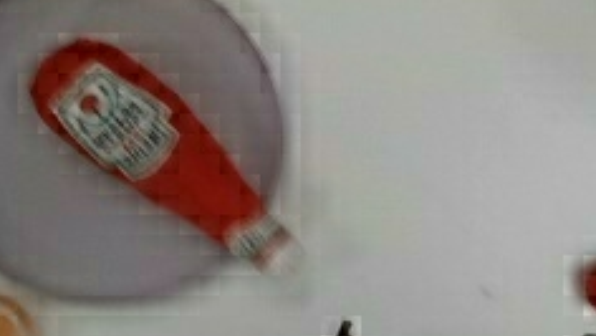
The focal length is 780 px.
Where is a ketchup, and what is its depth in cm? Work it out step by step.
Pixel: (155, 152)
Endpoints: (45, 58), (296, 246)
Apparent size = sqrt((296 - 45)^2 + (246 - 58)^2) = 314 px
Real size ≈ 22.1 cm
Depth = focal length * real size / apparent size = 780 * 22.1 / 314 = 54.9 cm
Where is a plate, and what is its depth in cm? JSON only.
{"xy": [26, 221], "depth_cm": 56.7}
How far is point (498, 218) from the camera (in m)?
0.585
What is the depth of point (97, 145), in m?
0.547
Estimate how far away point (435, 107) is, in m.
0.585
